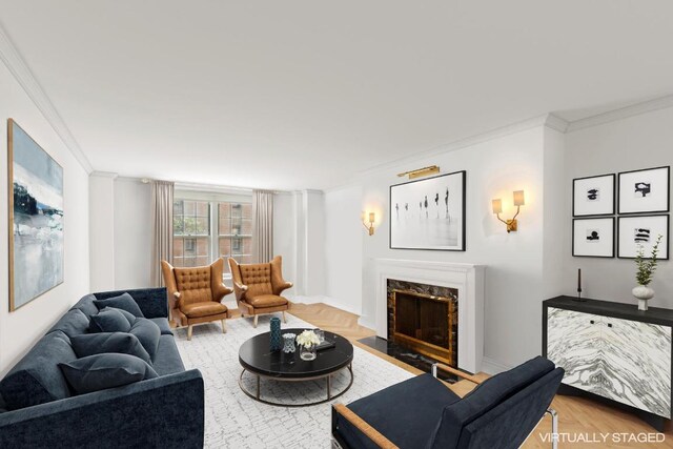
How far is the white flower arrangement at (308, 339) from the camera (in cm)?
305.8
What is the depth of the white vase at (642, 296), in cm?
259.6
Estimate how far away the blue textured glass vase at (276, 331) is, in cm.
332.0
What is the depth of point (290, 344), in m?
3.262
